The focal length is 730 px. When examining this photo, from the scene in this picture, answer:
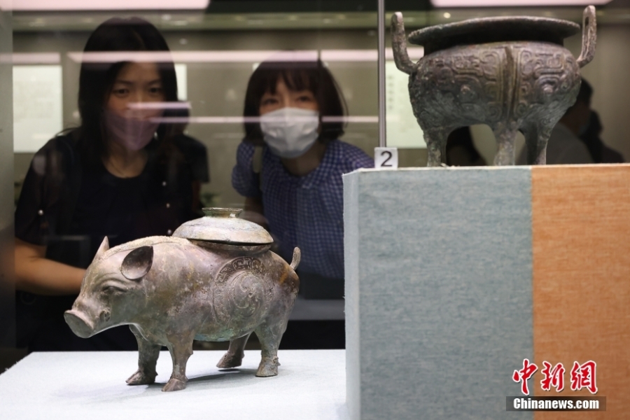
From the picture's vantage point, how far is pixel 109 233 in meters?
3.51

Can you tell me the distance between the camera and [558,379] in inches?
74.0

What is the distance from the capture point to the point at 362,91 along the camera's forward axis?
357 cm

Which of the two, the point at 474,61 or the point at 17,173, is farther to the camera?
the point at 17,173

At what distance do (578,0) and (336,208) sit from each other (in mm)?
1544

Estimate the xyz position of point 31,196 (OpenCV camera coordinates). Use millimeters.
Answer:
(-1370, -66, 3537)

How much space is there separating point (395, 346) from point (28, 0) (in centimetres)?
270

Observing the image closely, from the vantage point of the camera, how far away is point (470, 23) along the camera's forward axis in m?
2.07

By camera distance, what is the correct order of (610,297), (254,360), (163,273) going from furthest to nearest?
(254,360)
(163,273)
(610,297)

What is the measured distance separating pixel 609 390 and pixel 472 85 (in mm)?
897

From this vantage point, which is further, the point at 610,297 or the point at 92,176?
the point at 92,176

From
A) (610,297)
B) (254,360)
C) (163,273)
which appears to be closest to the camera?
(610,297)

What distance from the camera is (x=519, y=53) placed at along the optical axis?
6.76ft

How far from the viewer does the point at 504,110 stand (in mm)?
2109

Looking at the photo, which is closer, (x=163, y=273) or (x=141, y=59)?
(x=163, y=273)

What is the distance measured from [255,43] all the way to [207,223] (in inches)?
51.0

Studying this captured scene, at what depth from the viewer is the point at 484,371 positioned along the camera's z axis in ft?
6.20

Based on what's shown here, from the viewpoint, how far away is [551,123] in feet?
7.38

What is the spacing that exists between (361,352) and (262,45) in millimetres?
2108

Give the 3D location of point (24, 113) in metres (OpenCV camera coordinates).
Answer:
(-1.41, -0.47, 3.57)

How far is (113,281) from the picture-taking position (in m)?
2.40

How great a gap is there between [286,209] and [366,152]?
0.48m

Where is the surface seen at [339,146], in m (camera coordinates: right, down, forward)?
(0.12, -0.31, 3.55)
